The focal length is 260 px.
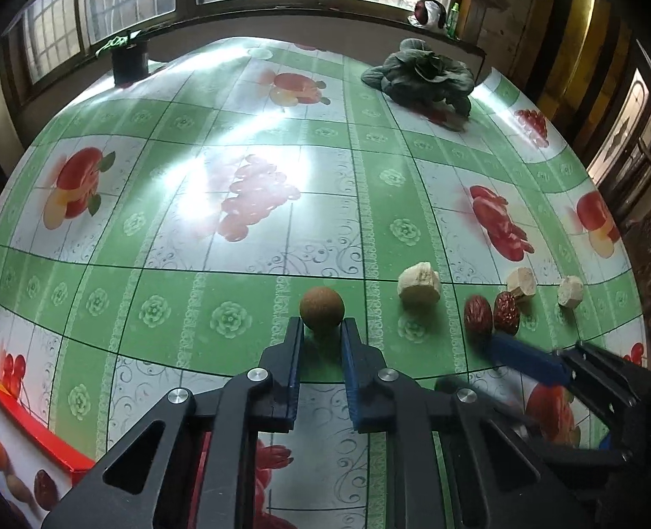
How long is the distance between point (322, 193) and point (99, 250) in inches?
7.12

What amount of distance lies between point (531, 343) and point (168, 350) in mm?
235

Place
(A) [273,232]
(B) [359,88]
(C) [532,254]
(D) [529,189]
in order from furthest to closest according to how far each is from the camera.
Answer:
(B) [359,88] → (D) [529,189] → (C) [532,254] → (A) [273,232]

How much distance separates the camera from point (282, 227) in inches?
6.58

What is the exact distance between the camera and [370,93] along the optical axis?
319 millimetres

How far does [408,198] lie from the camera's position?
197 mm

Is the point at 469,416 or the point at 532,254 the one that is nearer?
the point at 469,416

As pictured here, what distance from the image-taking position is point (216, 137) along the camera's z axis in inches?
8.55

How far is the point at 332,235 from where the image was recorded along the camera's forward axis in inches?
6.61

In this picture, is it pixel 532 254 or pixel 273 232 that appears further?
pixel 532 254

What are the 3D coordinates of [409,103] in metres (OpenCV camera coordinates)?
(0.123, -0.232, 0.311)

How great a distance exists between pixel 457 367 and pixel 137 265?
0.689 feet

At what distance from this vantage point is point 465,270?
0.542 feet

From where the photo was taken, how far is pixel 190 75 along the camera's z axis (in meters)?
0.23

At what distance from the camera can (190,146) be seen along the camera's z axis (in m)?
0.21

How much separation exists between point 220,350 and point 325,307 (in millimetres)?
60

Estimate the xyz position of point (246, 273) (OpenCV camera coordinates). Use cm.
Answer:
(-4.6, 0.5, 14.7)

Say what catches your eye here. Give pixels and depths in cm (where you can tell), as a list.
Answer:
- pale banana chunk (419, 283): 12.9 cm
- small black pot (130, 65)
- red tray (40, 443)
- round brown fruit (322, 306): 11.8 cm
